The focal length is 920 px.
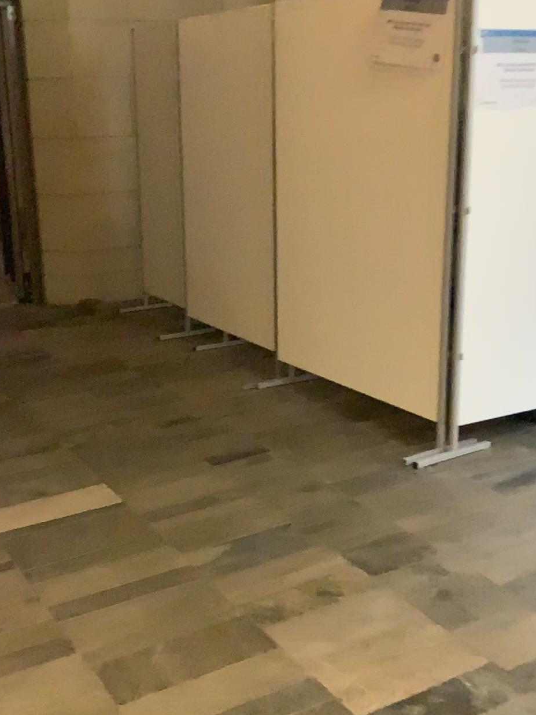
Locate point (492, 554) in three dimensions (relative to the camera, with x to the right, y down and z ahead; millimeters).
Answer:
(748, 656, 3113)

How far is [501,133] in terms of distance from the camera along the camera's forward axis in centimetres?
368

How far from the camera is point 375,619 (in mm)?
2742

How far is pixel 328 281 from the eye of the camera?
4.45m

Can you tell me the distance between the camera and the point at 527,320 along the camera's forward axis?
3991 millimetres

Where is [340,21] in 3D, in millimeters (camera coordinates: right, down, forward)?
(322, -1479, 4044)

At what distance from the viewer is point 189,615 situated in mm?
2772

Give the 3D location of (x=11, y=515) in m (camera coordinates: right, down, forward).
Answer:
(-0.95, 0.58, 3.39)

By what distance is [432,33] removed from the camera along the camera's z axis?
3.62 meters

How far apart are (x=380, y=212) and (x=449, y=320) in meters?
0.59

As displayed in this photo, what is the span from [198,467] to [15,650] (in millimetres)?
1348

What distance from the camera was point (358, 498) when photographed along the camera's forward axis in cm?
354

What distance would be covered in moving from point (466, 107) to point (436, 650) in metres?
2.03

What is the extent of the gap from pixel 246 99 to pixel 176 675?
330cm

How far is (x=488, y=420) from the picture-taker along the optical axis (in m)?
4.12

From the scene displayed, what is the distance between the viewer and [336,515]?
3405mm

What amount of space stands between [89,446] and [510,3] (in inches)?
98.3
